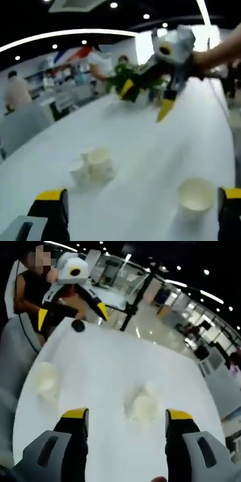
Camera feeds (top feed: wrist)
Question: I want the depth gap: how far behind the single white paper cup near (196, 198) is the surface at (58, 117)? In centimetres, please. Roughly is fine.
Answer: 252 cm

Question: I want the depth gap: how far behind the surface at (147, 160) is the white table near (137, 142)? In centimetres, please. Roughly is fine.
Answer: 11 cm

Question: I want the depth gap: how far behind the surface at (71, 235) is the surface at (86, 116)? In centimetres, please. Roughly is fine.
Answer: 75 cm

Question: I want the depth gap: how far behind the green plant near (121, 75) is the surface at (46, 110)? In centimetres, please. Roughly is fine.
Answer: 174 cm

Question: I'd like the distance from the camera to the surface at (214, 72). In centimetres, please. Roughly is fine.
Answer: 231 cm

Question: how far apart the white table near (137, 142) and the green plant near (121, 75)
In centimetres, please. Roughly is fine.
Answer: 44 cm

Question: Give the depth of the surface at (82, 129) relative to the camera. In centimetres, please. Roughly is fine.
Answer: 78 cm

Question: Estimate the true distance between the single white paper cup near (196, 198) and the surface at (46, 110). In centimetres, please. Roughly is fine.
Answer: 292 cm

